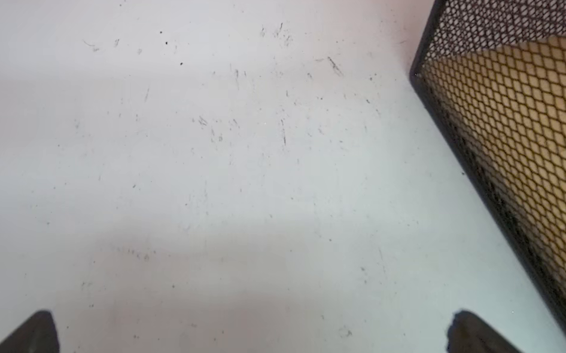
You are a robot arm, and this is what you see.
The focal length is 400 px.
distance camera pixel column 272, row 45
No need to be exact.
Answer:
10 inches
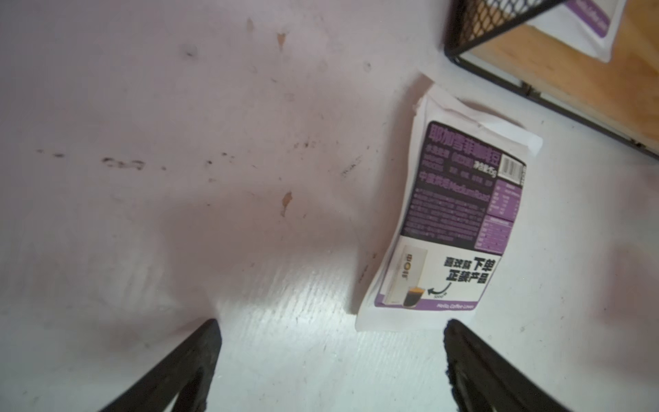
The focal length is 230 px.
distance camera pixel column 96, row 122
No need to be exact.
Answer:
3 inches
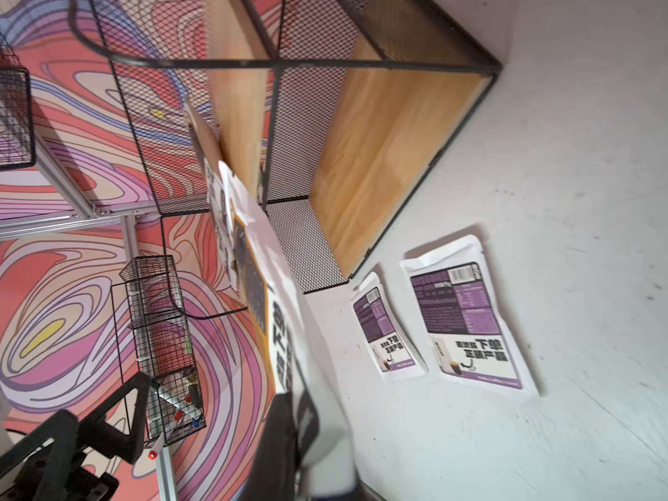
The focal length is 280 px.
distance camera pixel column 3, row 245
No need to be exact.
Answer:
24 inches
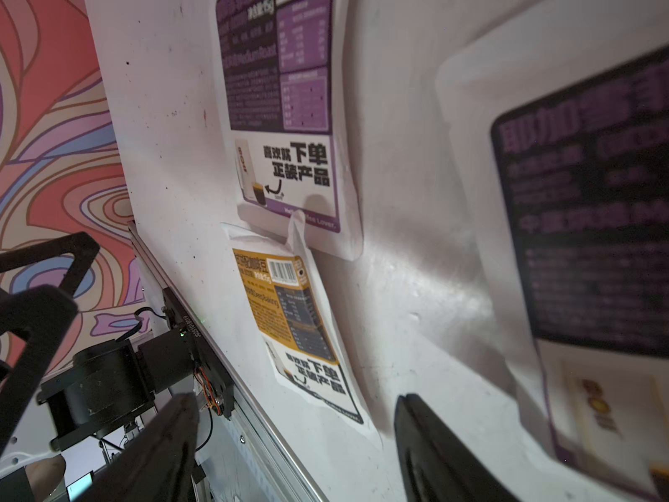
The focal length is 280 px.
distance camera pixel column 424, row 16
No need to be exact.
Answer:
3 inches
